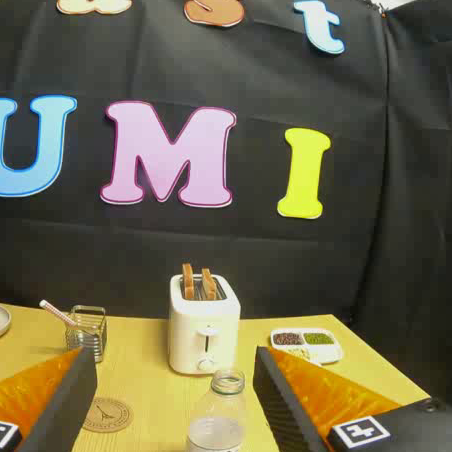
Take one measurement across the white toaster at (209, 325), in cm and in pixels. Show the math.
True size ≈ 12.4 cm
Endpoints: (168, 325), (238, 325)
Size in pixels = 238 - 168 = 70 px
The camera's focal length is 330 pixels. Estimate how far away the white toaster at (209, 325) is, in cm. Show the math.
Depth = focal length · true size / size in pixels = 330 · 12.4 / 70 = 58.5 cm
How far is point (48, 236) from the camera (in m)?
0.82
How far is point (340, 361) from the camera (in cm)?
59.4
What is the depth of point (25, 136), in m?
0.78
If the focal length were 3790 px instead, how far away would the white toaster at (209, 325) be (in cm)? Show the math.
Depth = focal length · true size / size in pixels = 3790 · 12.4 / 70 = 671.4 cm
